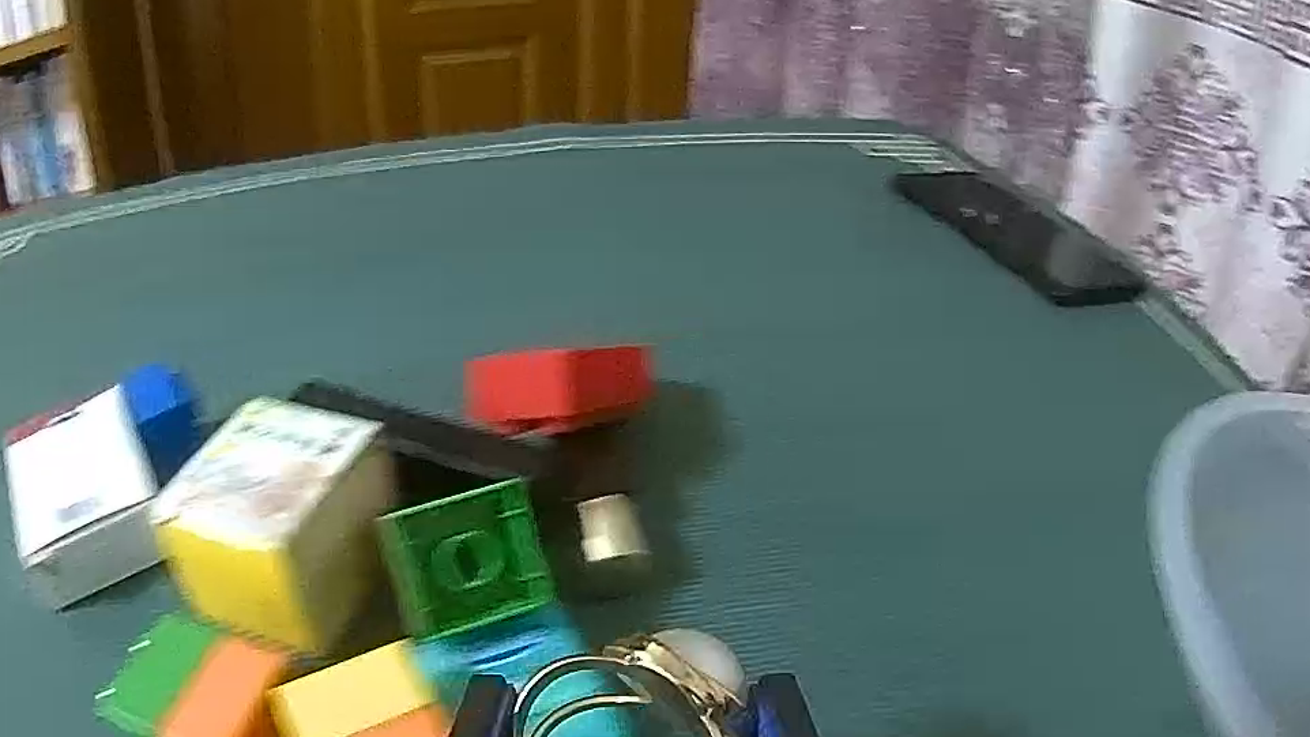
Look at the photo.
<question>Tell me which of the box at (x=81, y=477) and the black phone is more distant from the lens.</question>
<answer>black phone</answer>
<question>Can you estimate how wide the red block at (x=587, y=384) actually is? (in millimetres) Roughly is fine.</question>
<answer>24</answer>
